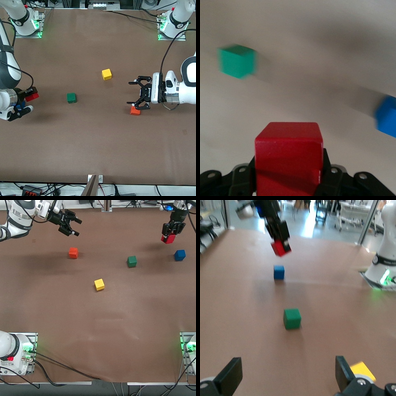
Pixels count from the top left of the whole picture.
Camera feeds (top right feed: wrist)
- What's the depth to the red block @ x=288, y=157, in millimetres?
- ~116 millimetres
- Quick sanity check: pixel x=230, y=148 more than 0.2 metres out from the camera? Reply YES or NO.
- YES
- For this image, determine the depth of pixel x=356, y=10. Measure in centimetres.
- ~24 centimetres
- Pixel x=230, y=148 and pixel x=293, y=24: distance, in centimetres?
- ~44 centimetres
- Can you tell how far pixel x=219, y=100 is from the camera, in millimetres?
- ~435 millimetres
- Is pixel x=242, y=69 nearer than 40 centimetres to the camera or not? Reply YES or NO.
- YES
